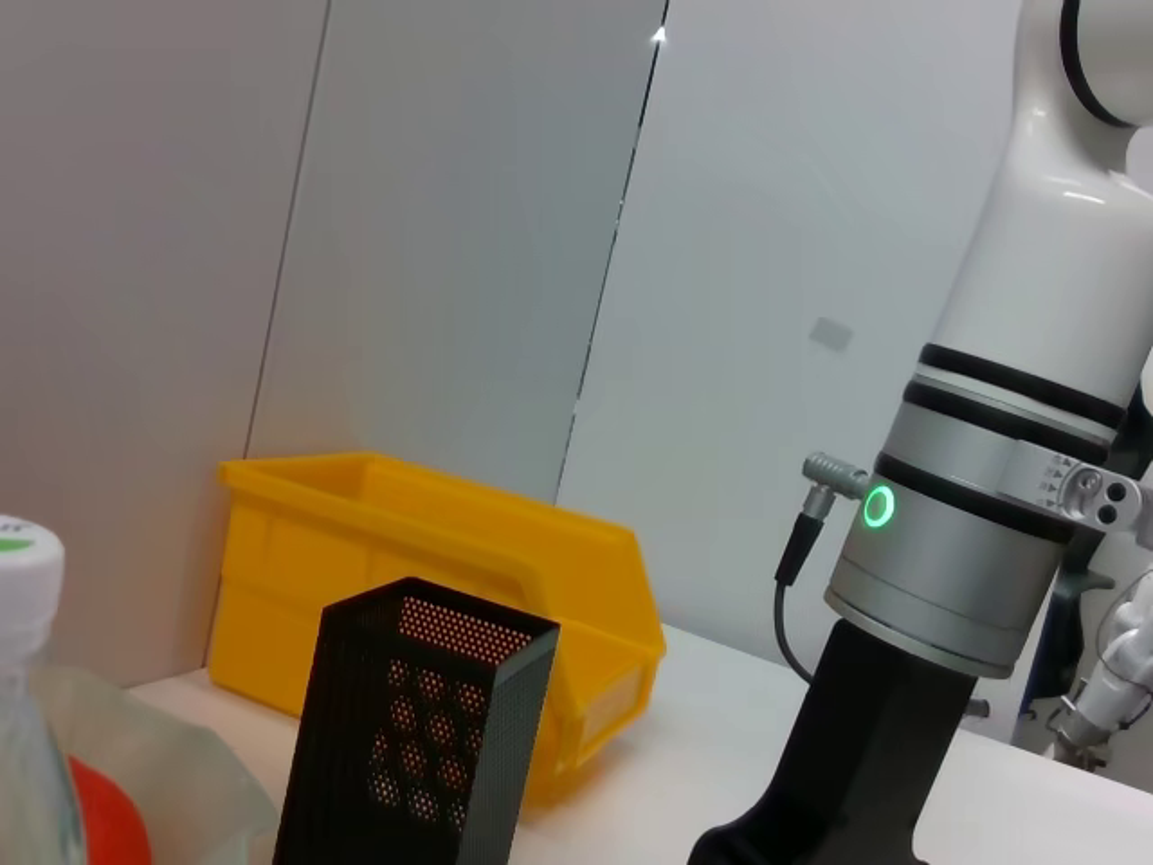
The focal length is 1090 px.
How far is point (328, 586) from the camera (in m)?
0.55
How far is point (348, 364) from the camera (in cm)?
66.0
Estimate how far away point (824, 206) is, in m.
0.89
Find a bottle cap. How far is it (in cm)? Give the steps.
Location: (29, 548)
Opposite edges: (32, 525), (32, 653)
Span in the image = 653 − 525 = 128 px
Physical span ≈ 2.2 cm
Distance = focal length × physical span / span in the image = 1090 × 2.2 / 128 = 18.7 cm
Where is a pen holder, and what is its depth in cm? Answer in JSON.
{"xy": [429, 674], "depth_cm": 39.3}
